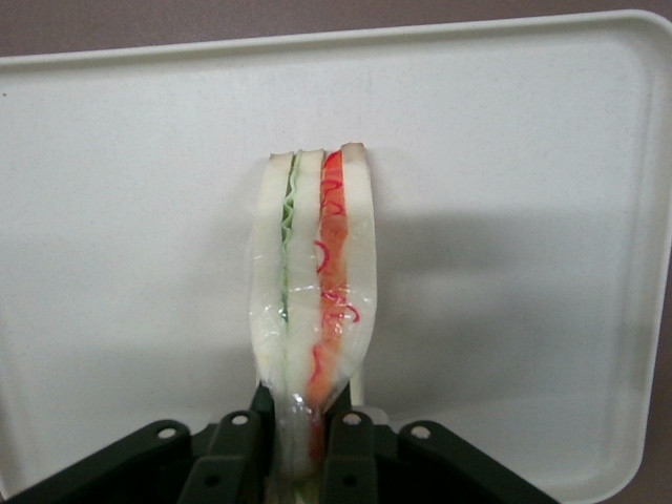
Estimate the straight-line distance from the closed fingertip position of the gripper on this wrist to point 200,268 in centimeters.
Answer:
9.6

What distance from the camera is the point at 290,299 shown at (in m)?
0.152

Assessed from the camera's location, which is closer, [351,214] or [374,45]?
[351,214]

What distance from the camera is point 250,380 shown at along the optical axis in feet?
0.770

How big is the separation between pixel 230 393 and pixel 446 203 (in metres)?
0.162

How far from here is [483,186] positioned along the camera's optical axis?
0.207m

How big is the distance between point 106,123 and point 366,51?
5.23 inches

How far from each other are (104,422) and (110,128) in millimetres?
170

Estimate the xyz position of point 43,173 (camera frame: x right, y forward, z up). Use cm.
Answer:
(-15.1, 20.7, 4.3)

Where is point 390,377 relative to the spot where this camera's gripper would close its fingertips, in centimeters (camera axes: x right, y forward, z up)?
(4.1, 7.0, -1.6)

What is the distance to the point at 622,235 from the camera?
0.213 meters

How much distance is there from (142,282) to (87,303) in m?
0.034

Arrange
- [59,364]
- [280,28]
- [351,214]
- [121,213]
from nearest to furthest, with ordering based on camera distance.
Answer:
[351,214] < [280,28] < [121,213] < [59,364]

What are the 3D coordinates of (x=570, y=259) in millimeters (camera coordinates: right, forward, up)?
(124, 216, -1)

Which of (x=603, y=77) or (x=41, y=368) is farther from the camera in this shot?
(x=41, y=368)

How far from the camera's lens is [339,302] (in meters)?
0.151

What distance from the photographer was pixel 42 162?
20.6 centimetres

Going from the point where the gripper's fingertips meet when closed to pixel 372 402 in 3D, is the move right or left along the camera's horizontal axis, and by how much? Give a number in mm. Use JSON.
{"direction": "right", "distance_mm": 32}

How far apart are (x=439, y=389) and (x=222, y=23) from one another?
8.76 inches

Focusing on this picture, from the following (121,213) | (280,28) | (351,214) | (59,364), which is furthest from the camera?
(59,364)

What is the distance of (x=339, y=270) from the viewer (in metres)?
0.157

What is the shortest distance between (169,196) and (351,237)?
105 millimetres

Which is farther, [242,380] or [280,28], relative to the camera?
[242,380]

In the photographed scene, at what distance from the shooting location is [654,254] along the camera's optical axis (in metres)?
0.214

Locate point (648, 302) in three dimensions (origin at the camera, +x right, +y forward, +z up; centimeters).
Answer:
(16.9, 22.1, -2.5)

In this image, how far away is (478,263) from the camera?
21.7 centimetres

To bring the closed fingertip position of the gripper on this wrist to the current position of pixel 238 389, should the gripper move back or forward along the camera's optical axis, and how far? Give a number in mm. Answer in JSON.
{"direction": "forward", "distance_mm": 73}
